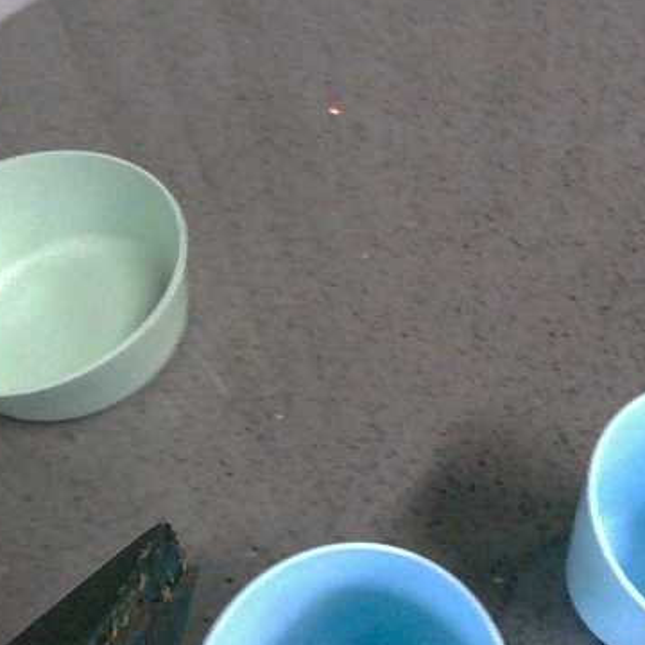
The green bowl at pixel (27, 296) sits 10.9 inches from the gripper's fingertips.
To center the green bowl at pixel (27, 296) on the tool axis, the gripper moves 6.8 inches left and 2.1 inches down.
